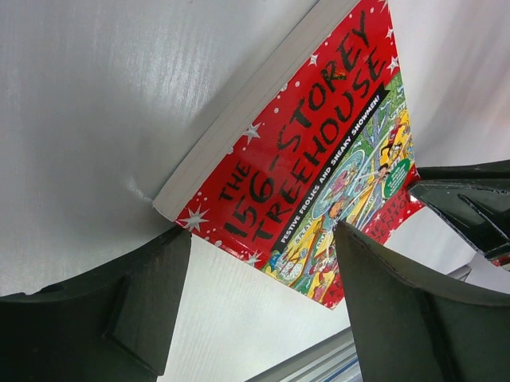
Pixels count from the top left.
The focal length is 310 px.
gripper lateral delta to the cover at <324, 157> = Right 3 centimetres.
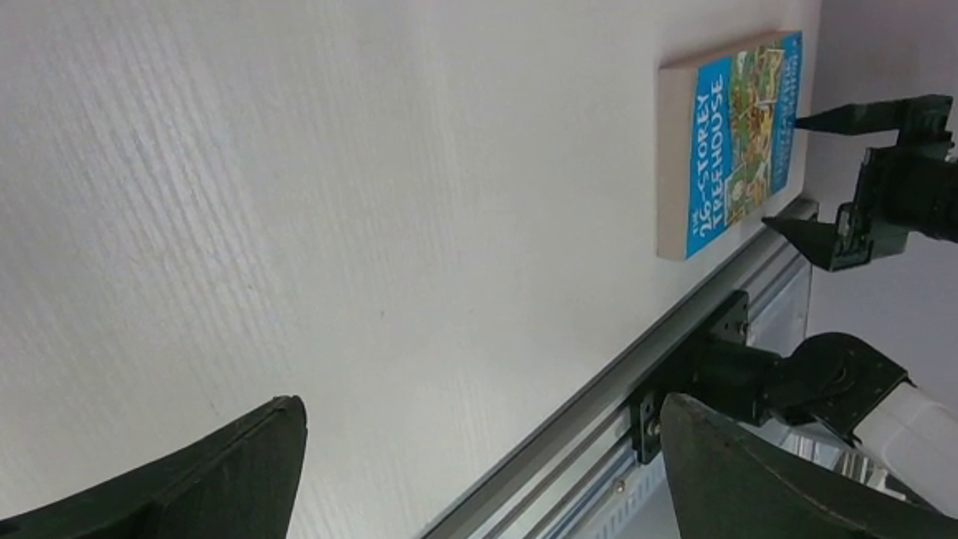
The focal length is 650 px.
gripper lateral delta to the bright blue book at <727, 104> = Right 17 centimetres.
